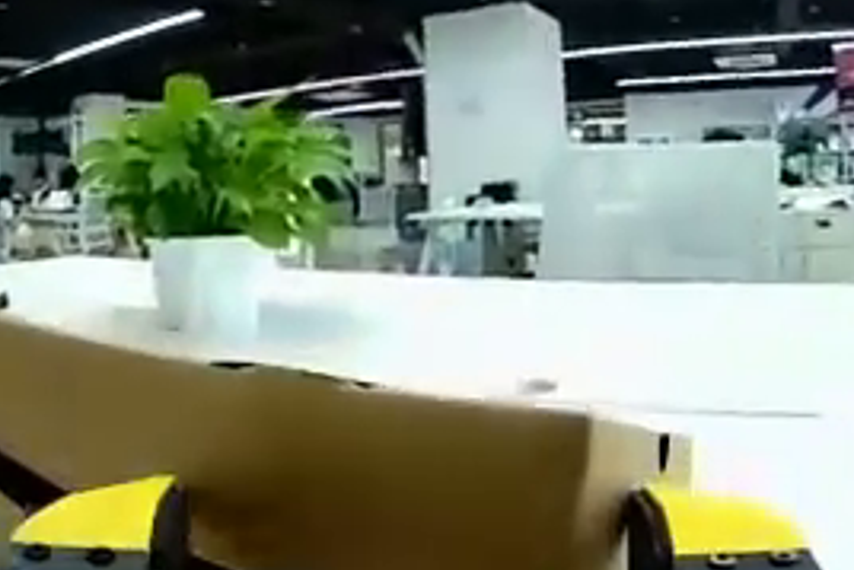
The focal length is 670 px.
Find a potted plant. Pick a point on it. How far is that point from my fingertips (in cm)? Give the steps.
Where the fingertips would meet: pixel (442, 463), depth ≈ 12.8 cm
Potted plant: pixel (215, 179), depth ≈ 79.1 cm
Forward = object depth − fingertip depth = 79.1 − 12.8 = 66.3 cm
Right of the fingertips ≈ -21.8 cm
Down from the fingertips ≈ -6.7 cm
Distance = √(forward² + right² + down²) = √(66.3² + (-21.8)² + (-6.7)²) = 70.1 cm
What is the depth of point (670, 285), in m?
1.067
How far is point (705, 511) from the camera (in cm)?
9.0
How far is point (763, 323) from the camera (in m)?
0.726
